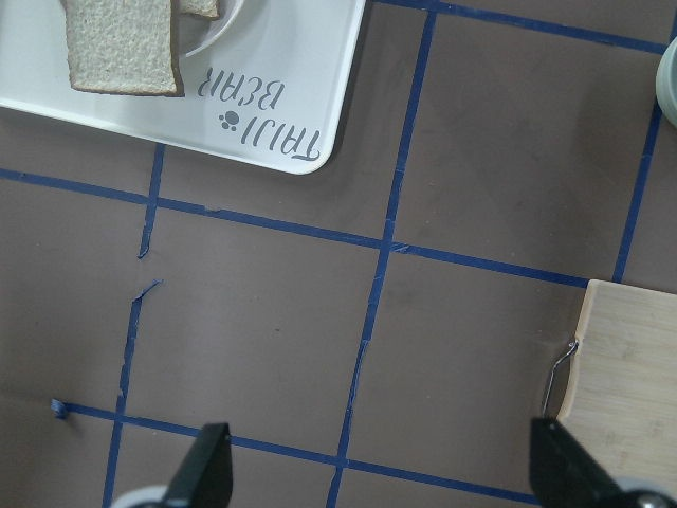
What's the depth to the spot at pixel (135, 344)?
20.5in.
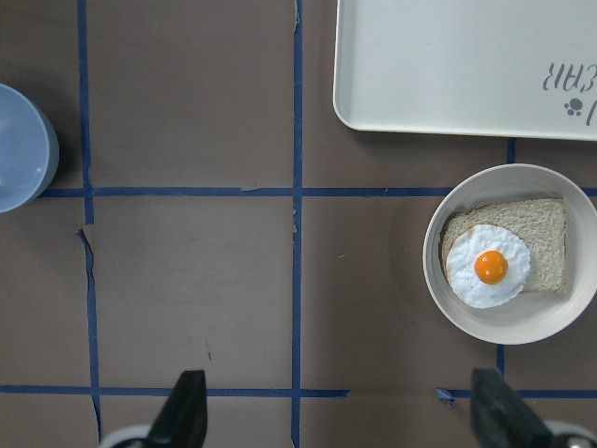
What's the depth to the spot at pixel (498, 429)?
4.9in.
